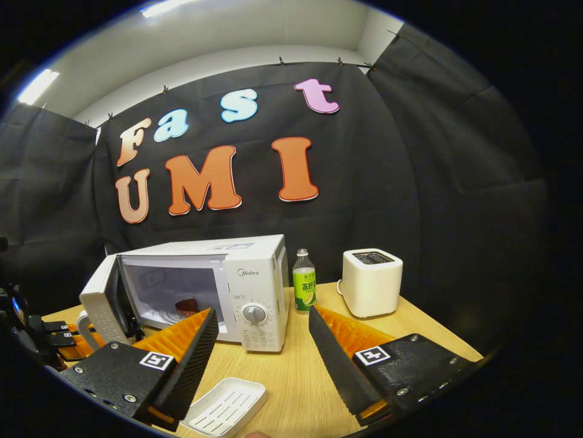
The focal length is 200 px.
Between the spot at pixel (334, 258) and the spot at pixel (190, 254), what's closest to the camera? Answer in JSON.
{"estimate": "spot at pixel (190, 254)"}

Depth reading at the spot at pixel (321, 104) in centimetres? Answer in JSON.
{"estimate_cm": 73.2}

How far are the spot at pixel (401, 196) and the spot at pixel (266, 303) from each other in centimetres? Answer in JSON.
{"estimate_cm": 72.4}

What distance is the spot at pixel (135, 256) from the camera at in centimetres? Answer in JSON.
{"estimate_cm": 33.5}

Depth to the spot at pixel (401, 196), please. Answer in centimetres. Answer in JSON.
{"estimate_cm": 72.6}

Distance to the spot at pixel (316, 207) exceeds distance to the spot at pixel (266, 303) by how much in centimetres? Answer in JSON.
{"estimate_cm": 43.7}

